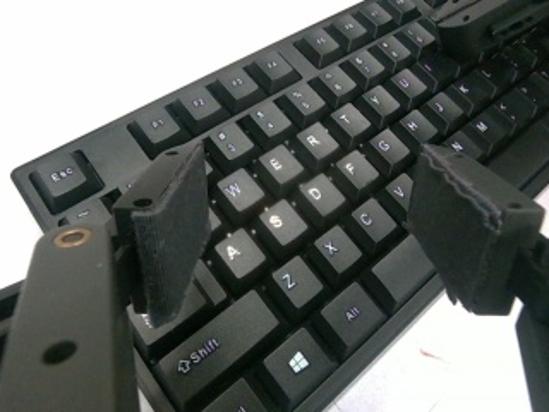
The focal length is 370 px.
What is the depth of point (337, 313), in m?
0.122
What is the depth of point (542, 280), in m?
0.067
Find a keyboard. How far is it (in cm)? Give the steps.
Position in the image: (313, 117)
Edges: (290, 36), (423, 310)
Apparent span = √((423 - 290)² + (310 - 36)²) = 305 px
Physical span ≈ 13.2 cm
Distance = focal length × physical span / apparent span = 370 × 13.2 / 305 = 16.0 cm
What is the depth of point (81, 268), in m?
0.066
